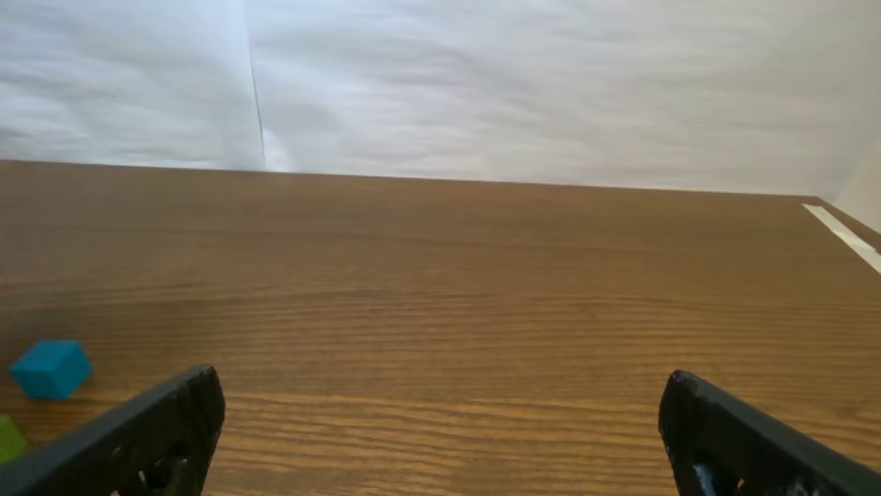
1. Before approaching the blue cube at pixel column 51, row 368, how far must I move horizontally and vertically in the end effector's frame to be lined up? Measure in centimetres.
left by 25.3 / down by 12.9
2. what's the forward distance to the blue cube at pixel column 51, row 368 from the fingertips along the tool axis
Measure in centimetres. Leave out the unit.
14.1
